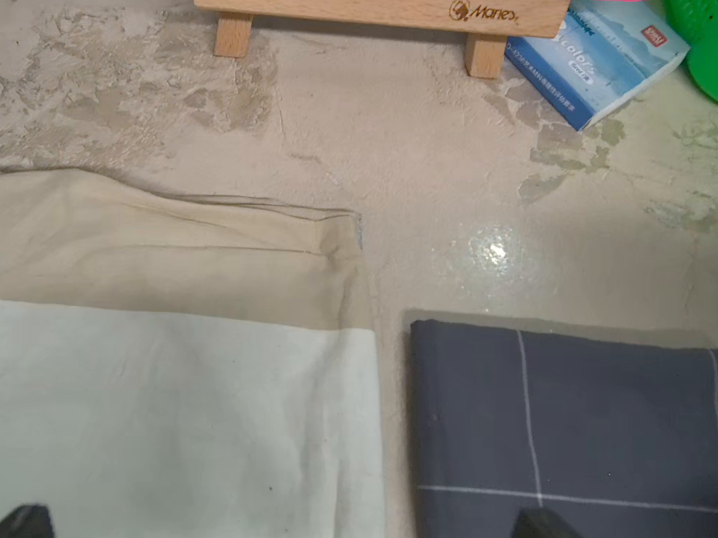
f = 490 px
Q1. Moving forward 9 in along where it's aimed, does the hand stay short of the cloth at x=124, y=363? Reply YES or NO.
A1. NO

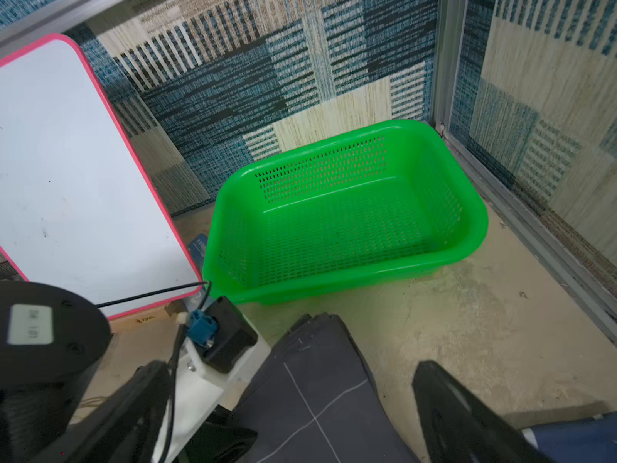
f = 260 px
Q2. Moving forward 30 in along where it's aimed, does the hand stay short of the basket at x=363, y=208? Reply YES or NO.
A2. NO

